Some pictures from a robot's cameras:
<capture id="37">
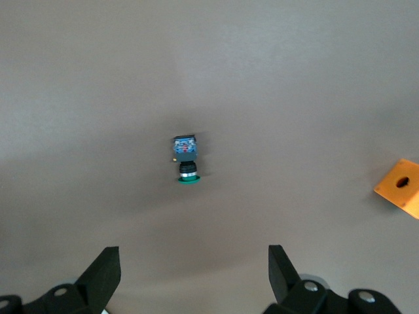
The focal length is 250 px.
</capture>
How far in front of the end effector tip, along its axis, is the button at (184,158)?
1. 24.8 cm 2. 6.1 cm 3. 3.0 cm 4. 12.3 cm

1

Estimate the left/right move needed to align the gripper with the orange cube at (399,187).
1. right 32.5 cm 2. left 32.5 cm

1

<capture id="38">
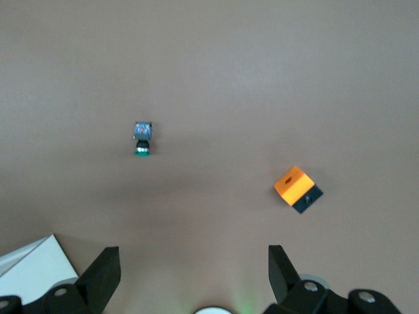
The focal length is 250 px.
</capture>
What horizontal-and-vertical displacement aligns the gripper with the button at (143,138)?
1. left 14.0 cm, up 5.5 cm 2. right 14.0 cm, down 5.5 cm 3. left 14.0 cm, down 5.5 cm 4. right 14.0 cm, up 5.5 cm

1

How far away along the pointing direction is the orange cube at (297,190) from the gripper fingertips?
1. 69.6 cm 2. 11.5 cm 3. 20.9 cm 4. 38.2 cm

4

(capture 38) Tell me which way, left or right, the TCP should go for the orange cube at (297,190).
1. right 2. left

1

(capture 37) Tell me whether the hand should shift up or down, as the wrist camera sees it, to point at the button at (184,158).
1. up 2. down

1

